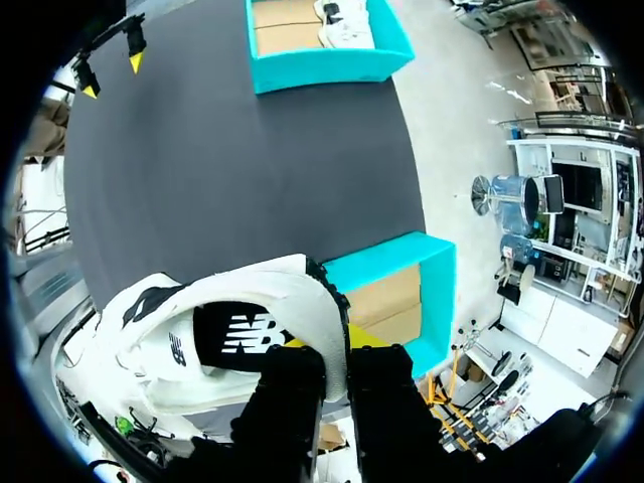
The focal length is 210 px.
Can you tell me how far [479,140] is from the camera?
148.7cm

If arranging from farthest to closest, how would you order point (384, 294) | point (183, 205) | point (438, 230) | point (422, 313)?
point (438, 230) > point (422, 313) > point (384, 294) > point (183, 205)

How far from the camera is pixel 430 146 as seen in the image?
53.21 inches

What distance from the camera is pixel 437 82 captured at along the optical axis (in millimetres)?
1226

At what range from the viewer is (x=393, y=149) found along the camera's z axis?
439mm

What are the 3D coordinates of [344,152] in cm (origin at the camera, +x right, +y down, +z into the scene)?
(1.4, -19.8, 41.0)

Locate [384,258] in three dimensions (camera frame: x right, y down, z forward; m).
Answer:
(0.092, 0.020, 0.408)

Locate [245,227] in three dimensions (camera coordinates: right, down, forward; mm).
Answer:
(-183, -39, 388)

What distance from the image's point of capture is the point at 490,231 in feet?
5.858

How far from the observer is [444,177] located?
145.2 cm

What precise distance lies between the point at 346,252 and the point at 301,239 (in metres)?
0.104

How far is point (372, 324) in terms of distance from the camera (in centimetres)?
53.8

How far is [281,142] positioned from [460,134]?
1.740 metres

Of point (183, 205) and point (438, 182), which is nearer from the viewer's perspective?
point (183, 205)

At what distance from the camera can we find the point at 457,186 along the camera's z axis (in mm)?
1512

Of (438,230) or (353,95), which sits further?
(438,230)

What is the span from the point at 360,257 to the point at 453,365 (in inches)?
108.15

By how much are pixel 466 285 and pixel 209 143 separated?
2236mm

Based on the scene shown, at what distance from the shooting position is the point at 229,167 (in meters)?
0.350

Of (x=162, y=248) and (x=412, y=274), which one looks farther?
(x=412, y=274)

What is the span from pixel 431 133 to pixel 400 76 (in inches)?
19.83

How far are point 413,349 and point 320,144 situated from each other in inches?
24.55

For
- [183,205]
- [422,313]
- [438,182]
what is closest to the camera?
[183,205]
